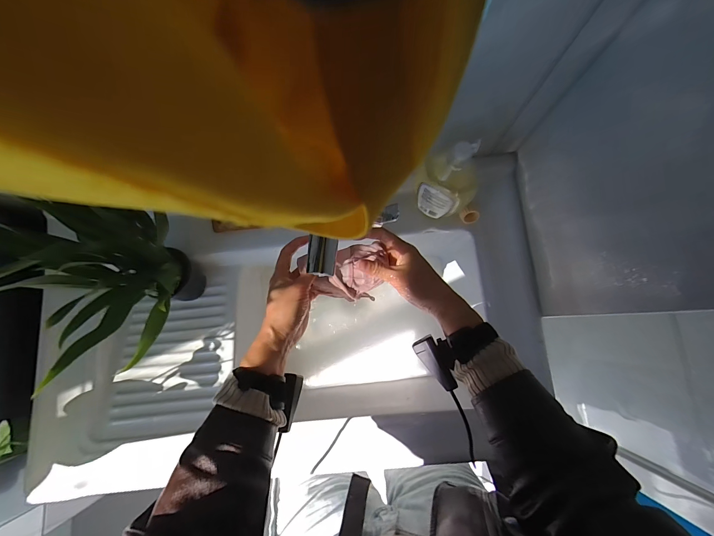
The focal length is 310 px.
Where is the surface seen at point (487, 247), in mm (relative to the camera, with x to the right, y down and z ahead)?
(219, -35, 524)

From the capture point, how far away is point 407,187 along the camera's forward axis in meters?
0.559

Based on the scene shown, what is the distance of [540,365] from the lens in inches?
18.33

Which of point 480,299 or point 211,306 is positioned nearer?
point 480,299

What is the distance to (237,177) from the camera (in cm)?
54.3

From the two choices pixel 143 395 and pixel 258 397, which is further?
pixel 143 395

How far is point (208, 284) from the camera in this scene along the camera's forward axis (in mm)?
591

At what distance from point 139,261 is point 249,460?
324 mm

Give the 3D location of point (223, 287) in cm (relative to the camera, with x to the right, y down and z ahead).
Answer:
(-25.1, 3.6, 58.9)

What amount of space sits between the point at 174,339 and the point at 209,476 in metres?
0.362

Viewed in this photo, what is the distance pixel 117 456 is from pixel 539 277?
71.4 cm

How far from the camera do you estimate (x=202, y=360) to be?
0.552 metres

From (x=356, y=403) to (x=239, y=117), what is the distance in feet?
1.758

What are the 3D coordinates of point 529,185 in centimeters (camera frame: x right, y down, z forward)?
(27.1, -12.9, 49.2)

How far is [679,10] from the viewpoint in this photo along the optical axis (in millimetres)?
257

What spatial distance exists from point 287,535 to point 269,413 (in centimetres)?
31.0

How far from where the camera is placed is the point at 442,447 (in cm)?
45.4

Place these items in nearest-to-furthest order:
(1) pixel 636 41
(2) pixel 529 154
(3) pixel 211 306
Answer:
(1) pixel 636 41 < (2) pixel 529 154 < (3) pixel 211 306

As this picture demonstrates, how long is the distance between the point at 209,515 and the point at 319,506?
28.8cm

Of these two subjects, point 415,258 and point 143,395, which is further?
point 143,395

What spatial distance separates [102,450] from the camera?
490 mm

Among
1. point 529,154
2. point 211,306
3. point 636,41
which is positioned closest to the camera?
point 636,41

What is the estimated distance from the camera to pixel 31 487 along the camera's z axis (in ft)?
1.530
